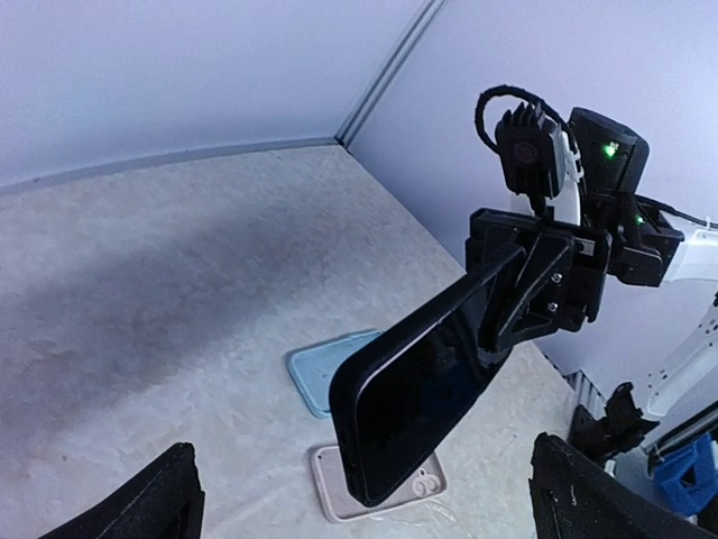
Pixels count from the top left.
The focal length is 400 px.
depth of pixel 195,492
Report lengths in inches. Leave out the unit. 3.6
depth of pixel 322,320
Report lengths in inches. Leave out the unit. 18.5
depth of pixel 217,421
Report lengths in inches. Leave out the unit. 12.6
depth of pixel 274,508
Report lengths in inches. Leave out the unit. 11.5
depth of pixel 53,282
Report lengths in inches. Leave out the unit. 12.0
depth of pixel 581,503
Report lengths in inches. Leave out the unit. 2.6
